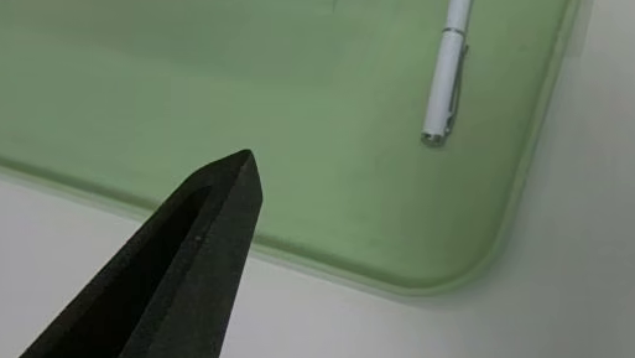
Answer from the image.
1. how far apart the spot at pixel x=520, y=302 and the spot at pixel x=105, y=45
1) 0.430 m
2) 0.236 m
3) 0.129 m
2) 0.236 m
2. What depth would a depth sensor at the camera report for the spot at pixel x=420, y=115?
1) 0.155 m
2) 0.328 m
2) 0.328 m
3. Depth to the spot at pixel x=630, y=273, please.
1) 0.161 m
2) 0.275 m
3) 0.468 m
2) 0.275 m
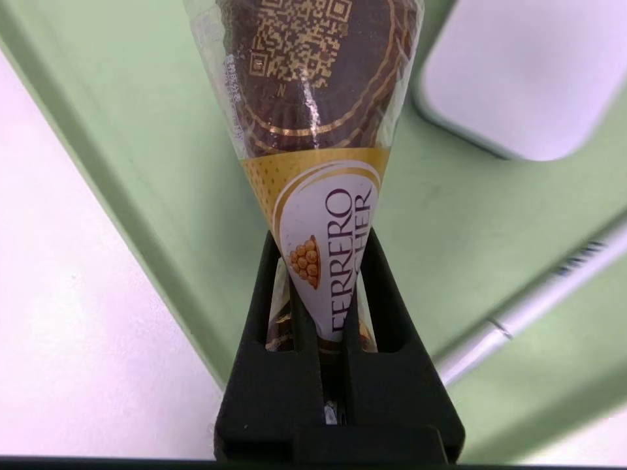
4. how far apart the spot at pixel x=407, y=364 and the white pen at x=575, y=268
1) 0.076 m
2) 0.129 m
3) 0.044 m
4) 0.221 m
2) 0.129 m
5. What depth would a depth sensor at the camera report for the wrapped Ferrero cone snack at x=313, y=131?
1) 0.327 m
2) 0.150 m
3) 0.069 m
3) 0.069 m
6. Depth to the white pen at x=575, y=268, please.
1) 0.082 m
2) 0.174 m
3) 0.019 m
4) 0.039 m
2) 0.174 m
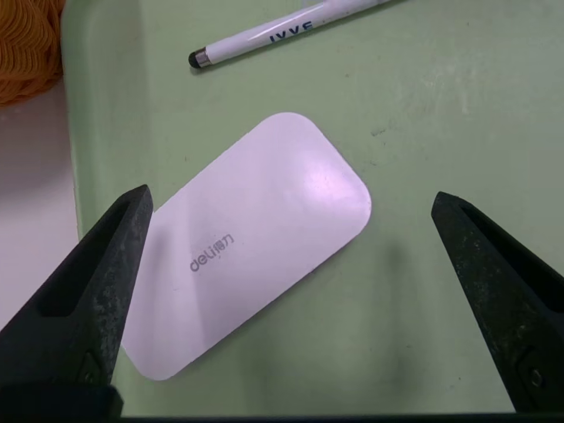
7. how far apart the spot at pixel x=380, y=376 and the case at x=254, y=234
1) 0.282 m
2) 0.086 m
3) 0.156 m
2) 0.086 m
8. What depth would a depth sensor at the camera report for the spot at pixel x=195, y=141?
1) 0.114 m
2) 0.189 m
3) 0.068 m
2) 0.189 m
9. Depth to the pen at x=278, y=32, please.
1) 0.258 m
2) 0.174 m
2) 0.174 m
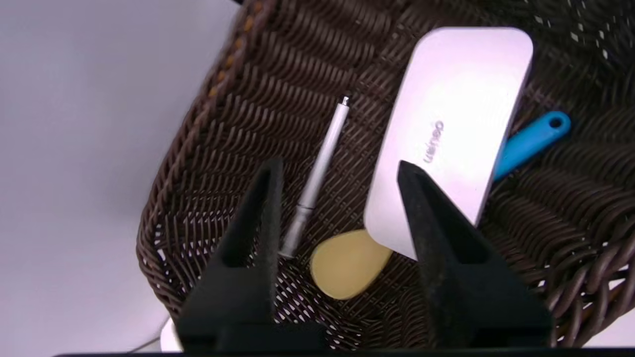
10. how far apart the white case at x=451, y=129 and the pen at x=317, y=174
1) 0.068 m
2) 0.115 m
2) 0.115 m
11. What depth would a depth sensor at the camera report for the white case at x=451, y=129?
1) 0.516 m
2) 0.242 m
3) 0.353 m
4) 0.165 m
4) 0.165 m
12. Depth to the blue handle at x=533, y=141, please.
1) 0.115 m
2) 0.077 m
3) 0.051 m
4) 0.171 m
4) 0.171 m
